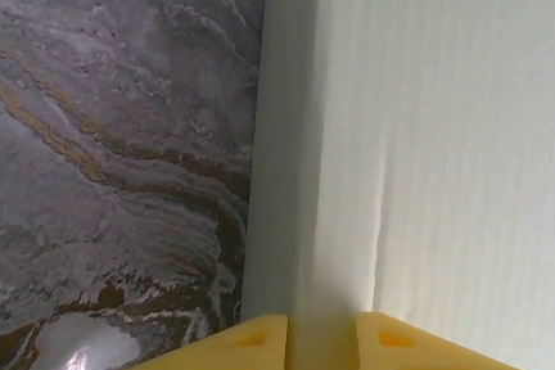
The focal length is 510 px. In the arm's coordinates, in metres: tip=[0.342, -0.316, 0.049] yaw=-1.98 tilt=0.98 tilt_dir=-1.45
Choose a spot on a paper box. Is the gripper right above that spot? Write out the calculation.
Paper box: at (513, 141)
Going straight down, the gripper lands at: (320, 343)
Gap right in the picture ≈ 0.034 m
Gap up in the picture ≈ 0.037 m
Picture right, in the arm's axes = (cos(yaw), sin(yaw)) = (cos(-1.98), sin(-1.98)) = (-0.398, -0.917)
Picture up, in the arm's axes = (-sin(yaw), cos(yaw)) = (0.917, -0.398)
Move = gap right × picture right + gap up × picture up = 0.034 × (-0.398, -0.917) + 0.037 × (0.917, -0.398) = (0.020, -0.046) m
Goal = tip + move = (0.342, -0.316) + (0.020, -0.046) = (0.362, -0.362) m
Length of the move = √(0.020² + (-0.046)²) = 0.050 m
Lined up (within 0.02 m)? 0.050 ≥ 0.02, so no
